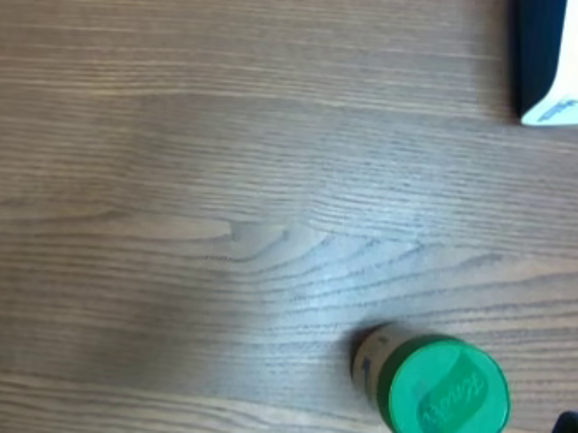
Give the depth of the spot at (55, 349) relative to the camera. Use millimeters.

365 mm from the camera.

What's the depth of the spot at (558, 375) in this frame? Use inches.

About 16 in.

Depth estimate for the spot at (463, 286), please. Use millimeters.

Maybe 403 mm.

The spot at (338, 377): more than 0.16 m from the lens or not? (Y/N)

Y

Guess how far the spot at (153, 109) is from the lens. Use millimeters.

Around 387 mm.

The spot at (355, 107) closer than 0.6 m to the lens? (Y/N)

Y

